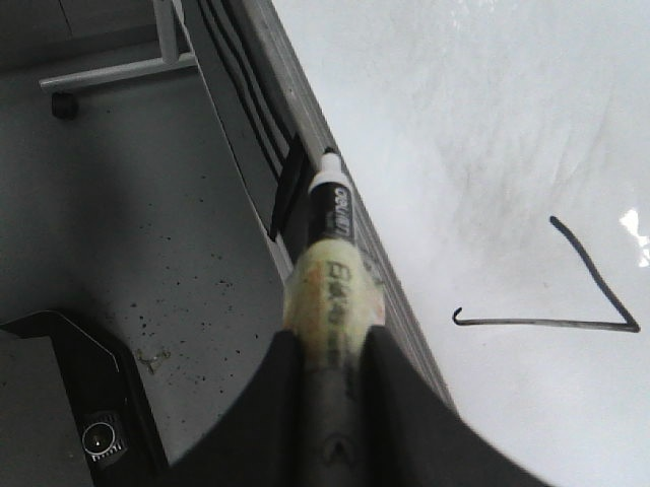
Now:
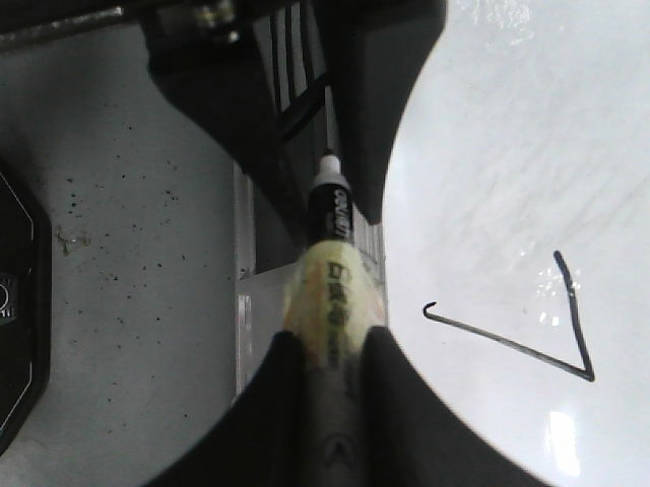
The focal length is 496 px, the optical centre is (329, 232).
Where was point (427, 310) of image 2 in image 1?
[456, 318]
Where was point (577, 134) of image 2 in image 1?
[524, 101]
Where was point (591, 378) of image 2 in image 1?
[636, 329]
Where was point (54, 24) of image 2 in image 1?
moved
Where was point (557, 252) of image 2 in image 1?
[552, 217]
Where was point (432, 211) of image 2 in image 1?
[424, 223]
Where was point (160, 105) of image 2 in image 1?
[187, 207]
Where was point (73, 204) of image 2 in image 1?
[144, 325]
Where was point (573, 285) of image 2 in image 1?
[580, 243]
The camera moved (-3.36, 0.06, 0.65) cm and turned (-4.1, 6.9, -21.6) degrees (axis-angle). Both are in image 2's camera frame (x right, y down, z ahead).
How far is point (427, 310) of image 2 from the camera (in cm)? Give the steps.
Same point in image 1: (456, 318)
Lens distortion: small
With the camera's turn undone = (456, 318) rotated by (4.1, -6.9, 21.6) degrees = (362, 310)
Disparity in x = 362 - 427 = -65 px
Pixels from centre = 362 - 329 = 33 px
Depth = (focal length · move right - pixels from centre · move ahead) / disparity = (496 · (-3.36) - 33 · 0.65) / (-65) = (-1666.56 - 21.45) / (-65) = -1688.01 / (-65) = 26.0 cm
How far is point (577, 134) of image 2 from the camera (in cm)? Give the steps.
Same point in image 1: (524, 101)
Lens distortion: small
With the camera's turn undone = (524, 101) rotated by (4.1, -6.9, 21.6) degrees = (501, 138)
Disparity in x = 501 - 577 = -76 px
Pixels from centre = 501 - 329 = 172 px
Depth = (focal length · move right - pixels from centre · move ahead) / disparity = (496 · (-3.36) - 172 · 0.65) / (-76) = (-1666.56 - 111.8) / (-76) = -1778.36 / (-76) = 23.4 cm
